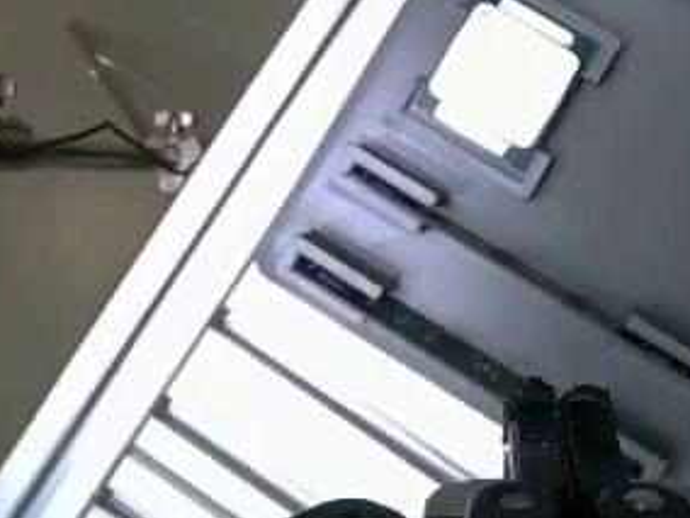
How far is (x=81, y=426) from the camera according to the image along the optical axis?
38.1cm

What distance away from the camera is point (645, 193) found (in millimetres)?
324

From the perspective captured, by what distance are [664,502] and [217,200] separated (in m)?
0.268

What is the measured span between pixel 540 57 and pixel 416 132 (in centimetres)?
5.1

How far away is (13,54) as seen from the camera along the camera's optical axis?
4.237 ft

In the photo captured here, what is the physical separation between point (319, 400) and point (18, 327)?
102.4cm

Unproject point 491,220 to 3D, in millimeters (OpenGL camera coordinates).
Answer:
(52, 14, -335)

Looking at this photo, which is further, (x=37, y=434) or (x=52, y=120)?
(x=52, y=120)

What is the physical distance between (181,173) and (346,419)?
0.523 m

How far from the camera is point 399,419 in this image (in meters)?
0.354

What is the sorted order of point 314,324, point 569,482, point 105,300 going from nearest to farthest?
point 569,482, point 314,324, point 105,300

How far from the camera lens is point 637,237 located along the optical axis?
325 mm

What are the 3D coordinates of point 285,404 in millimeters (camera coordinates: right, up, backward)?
(-20, -52, -362)

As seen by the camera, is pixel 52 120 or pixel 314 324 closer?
pixel 314 324

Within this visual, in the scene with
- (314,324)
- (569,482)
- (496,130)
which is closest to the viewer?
(569,482)

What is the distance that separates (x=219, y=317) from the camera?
368mm

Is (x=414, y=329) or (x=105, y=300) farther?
(x=105, y=300)

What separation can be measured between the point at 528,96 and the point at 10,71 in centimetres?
110.9

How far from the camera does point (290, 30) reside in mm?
354

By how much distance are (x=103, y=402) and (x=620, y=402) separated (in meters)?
0.191

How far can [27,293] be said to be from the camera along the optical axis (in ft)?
4.253

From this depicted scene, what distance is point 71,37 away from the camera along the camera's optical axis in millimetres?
1274

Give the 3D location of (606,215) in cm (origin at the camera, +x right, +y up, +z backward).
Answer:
(9.1, 1.5, -32.7)
